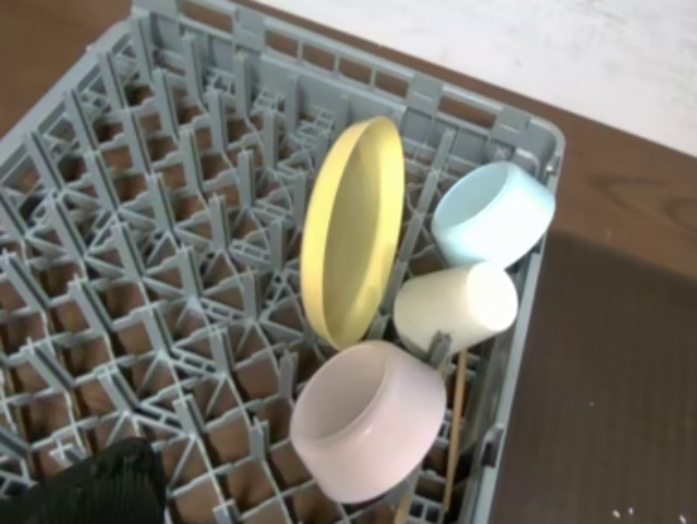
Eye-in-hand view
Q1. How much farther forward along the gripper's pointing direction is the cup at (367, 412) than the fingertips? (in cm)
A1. 24.1cm

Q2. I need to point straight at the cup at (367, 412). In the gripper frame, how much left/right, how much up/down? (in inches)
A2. left 1.7in; down 7.5in

